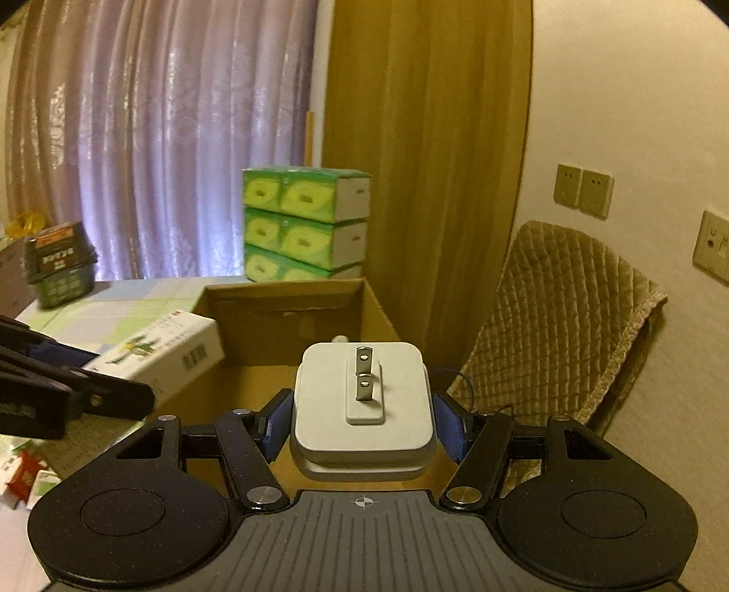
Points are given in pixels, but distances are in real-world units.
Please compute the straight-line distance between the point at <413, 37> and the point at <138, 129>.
Approx. 130.2 cm

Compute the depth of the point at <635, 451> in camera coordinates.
Approx. 44.2 cm

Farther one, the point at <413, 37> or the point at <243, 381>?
The point at <413, 37>

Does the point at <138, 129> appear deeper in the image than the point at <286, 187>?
Yes

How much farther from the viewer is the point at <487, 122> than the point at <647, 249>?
Approx. 26.0 cm

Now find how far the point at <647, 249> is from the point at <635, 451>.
Approx. 36.6 cm

